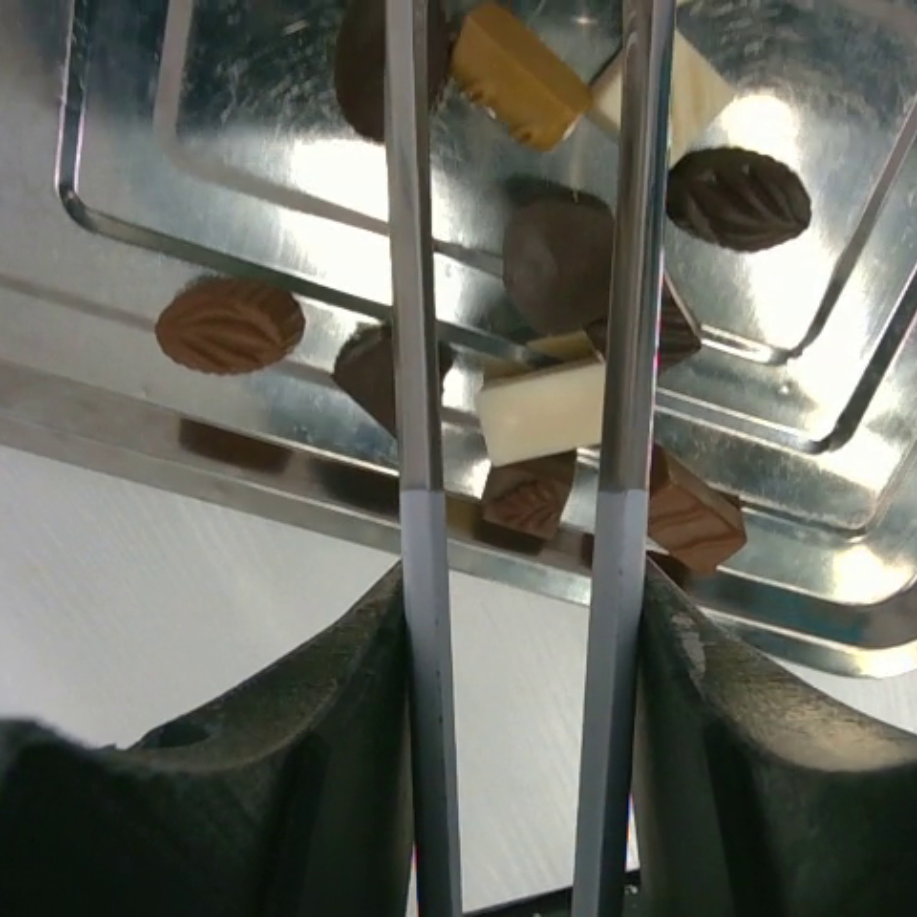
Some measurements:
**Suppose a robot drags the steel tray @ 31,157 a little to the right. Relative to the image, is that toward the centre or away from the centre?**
toward the centre

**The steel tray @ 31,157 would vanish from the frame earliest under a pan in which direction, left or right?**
right

